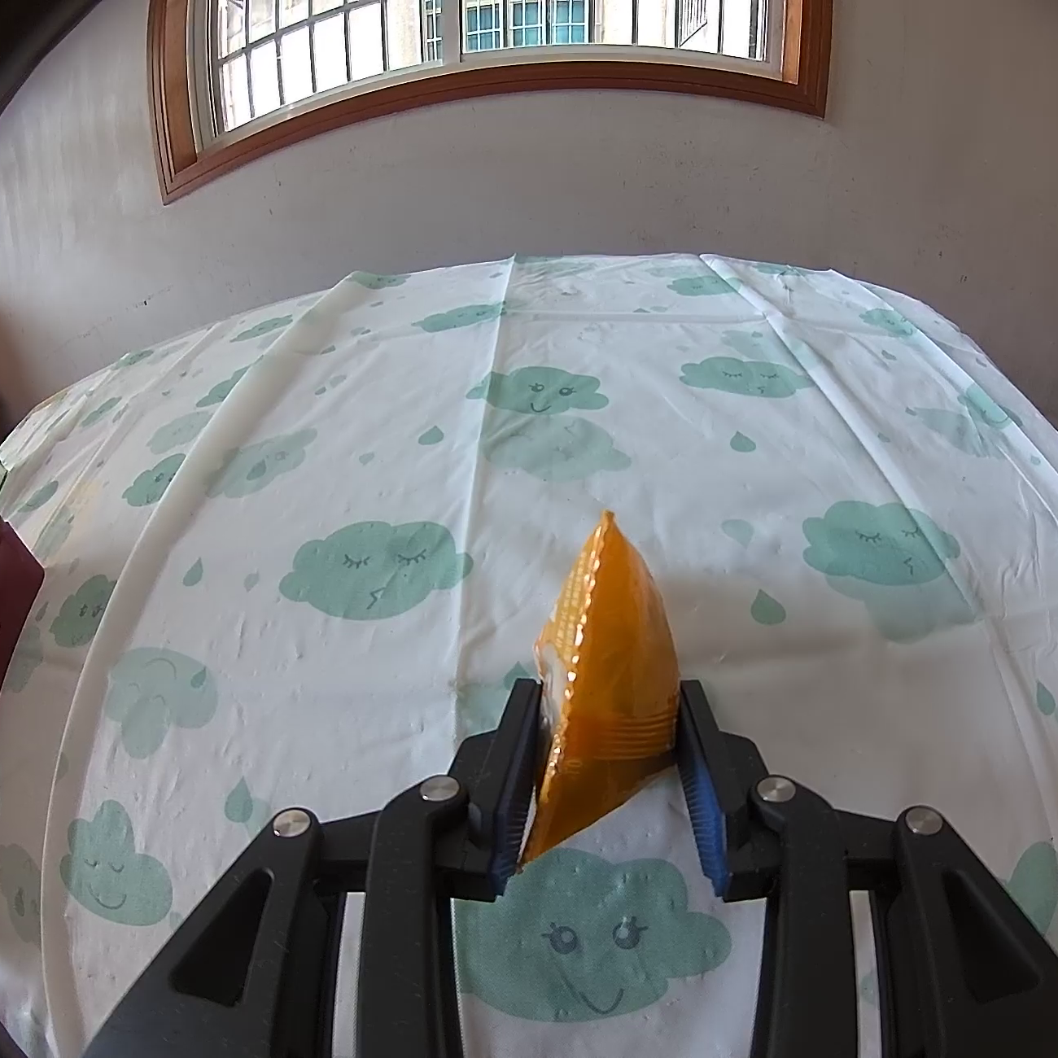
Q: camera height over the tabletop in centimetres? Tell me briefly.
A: It's 12.4 centimeters up.
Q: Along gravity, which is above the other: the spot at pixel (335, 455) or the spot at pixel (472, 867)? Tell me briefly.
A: The spot at pixel (472, 867) is higher.
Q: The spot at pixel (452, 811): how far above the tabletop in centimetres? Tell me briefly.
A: Its height is 4.8 centimeters.
